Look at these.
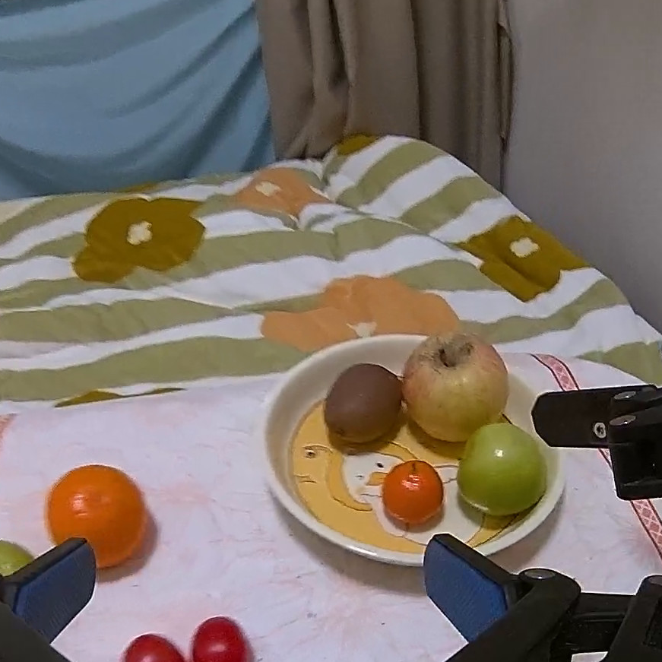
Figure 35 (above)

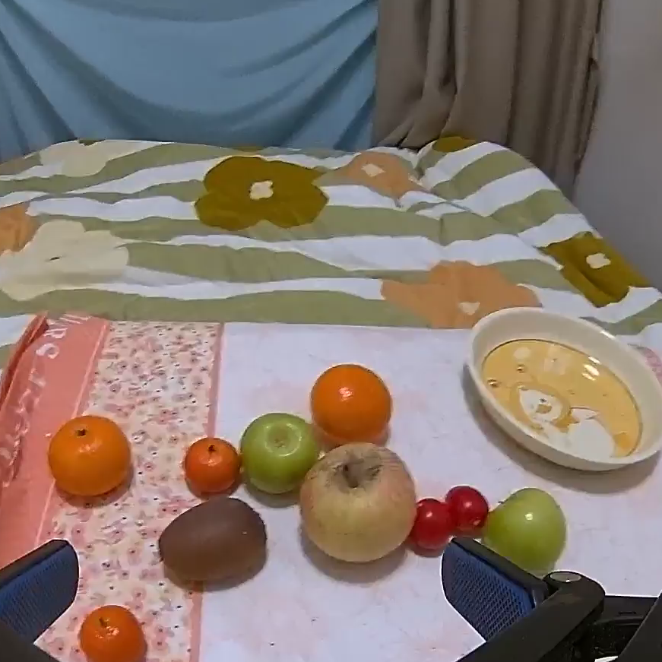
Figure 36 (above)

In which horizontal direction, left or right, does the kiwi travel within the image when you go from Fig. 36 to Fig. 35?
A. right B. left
A
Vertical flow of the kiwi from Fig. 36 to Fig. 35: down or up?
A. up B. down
A
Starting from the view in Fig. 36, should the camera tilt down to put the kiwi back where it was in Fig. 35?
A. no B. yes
B
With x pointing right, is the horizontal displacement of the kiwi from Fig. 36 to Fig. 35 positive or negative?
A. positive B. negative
A
